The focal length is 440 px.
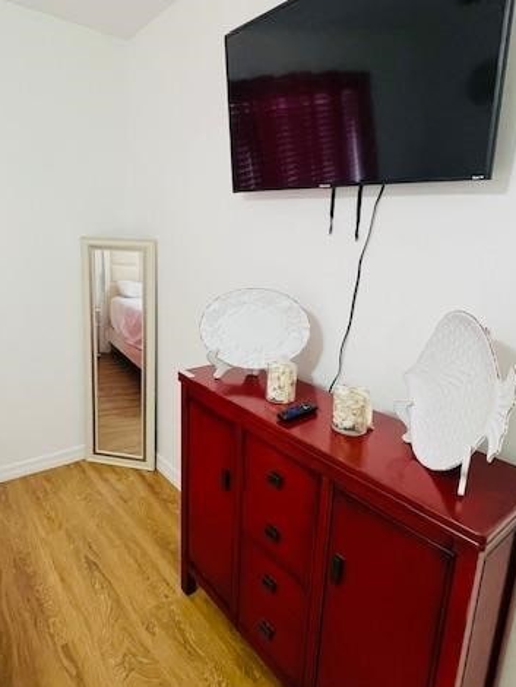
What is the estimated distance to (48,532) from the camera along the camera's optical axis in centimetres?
206

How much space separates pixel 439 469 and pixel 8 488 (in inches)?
90.2

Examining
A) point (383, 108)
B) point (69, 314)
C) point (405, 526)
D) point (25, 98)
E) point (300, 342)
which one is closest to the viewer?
point (405, 526)

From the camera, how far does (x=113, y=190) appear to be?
2.54 meters

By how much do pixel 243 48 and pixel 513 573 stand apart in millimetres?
1722

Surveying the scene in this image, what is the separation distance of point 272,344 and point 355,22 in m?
0.98

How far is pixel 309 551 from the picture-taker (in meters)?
1.21

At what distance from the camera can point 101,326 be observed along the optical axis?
2526mm

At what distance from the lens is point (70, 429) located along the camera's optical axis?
265 centimetres

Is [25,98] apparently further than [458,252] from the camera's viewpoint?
Yes

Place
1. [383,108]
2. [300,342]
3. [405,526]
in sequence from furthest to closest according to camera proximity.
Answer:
[300,342]
[383,108]
[405,526]

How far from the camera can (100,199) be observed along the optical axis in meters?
2.49

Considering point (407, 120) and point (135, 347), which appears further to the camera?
point (135, 347)

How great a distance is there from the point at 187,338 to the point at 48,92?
1.49m

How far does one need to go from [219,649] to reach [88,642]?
459 millimetres

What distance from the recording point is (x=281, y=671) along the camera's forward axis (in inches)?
53.9

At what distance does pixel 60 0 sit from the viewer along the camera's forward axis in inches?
78.2

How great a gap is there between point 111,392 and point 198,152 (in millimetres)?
1455

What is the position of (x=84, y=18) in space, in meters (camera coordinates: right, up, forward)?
(-0.90, 1.68, 2.15)

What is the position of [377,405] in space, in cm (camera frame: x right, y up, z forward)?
(37, -19, 142)

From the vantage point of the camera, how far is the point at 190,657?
1.53 m

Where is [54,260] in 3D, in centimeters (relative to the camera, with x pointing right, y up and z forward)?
(-115, 47, 240)

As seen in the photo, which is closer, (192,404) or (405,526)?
(405,526)
